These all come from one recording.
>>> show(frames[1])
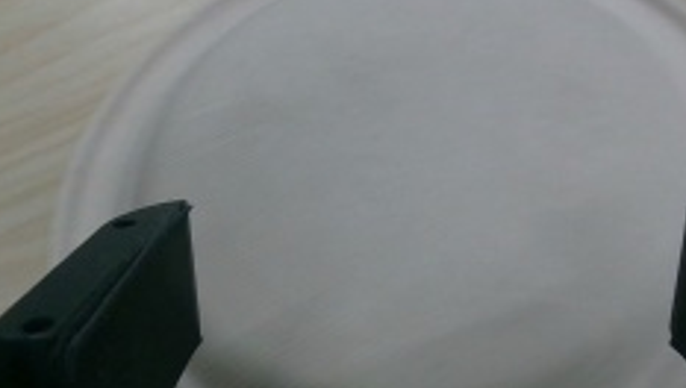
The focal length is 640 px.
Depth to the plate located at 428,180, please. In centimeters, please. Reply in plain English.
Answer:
Measured from the camera, the plate located at 428,180 is 17.1 cm away.
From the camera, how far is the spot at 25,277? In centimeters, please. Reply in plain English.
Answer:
The spot at 25,277 has a depth from the camera of 15.8 cm.
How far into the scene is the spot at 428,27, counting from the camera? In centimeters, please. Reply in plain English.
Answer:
Seen from the camera, the spot at 428,27 lies at a depth of 19.8 cm.
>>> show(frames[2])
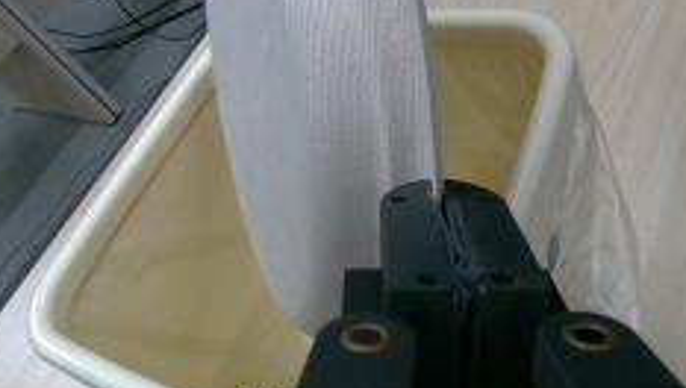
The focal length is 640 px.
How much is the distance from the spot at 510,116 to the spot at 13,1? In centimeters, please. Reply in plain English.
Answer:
Going straight from the spot at 510,116 to the spot at 13,1 covers 160.5 cm.
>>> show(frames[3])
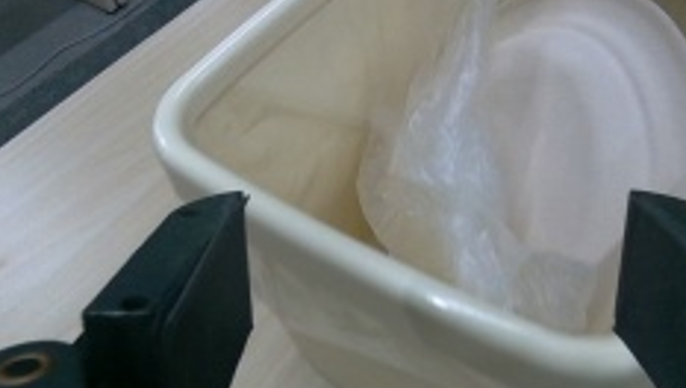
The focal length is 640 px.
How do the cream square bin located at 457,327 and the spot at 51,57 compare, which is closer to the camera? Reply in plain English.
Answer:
Of the cream square bin located at 457,327 and the spot at 51,57, the shallower in depth is the cream square bin located at 457,327.
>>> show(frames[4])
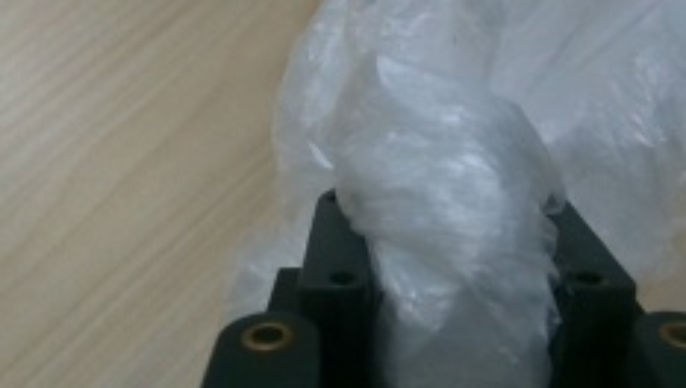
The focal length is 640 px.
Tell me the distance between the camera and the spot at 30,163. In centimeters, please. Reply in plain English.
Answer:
The z-distance from the camera to the spot at 30,163 is 20.2 cm.
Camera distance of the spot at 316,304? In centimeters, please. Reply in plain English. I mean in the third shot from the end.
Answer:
Judging by eye, the spot at 316,304 is 16.6 cm from the camera.
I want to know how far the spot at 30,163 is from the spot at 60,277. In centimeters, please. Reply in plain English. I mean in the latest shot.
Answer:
The spot at 30,163 and the spot at 60,277 sit about 4.4 cm from each other.
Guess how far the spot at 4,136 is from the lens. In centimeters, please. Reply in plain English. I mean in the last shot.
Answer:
From where the picture was taken, the spot at 4,136 is about 20.9 cm away.
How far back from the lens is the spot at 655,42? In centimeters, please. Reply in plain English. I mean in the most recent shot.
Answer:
The camera sees the spot at 655,42 at a depth of 11.3 cm.
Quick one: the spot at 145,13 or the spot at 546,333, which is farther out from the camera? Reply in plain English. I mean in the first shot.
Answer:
As for the spot at 546,333 and the spot at 145,13, the farther away is the spot at 145,13.
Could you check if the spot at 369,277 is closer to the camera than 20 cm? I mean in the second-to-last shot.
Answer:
Yes.
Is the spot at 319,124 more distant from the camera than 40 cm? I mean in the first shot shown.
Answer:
No.
